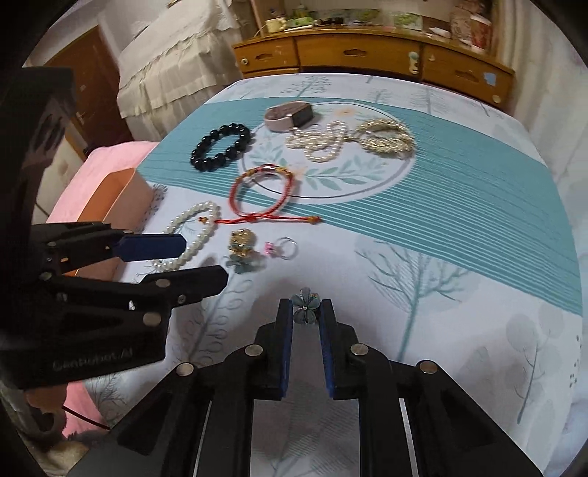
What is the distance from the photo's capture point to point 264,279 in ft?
0.53

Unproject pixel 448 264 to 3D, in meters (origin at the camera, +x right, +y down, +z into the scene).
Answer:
(0.106, 0.009, 0.141)

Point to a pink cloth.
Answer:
[92,176]

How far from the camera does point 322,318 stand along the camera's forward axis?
0.10 meters

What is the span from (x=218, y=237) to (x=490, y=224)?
24.4 centimetres

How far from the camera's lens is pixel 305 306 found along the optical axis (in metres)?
0.12

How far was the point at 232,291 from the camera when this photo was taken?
160 millimetres

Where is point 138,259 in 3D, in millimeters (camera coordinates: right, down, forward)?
(-116, 5, 128)

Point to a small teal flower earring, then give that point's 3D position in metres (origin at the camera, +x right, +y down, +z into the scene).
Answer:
[304, 301], at (0.001, 0.027, 0.124)

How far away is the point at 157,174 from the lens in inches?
10.61

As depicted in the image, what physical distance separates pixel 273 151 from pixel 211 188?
80 mm

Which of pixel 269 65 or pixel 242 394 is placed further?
pixel 269 65

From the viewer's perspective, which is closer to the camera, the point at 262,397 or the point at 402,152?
the point at 262,397

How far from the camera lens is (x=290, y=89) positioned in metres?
0.33

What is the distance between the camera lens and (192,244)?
184mm

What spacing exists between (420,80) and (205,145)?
804mm

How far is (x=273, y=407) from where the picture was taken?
0.12 meters

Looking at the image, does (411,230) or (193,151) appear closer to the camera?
(411,230)

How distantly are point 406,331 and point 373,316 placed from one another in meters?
0.02
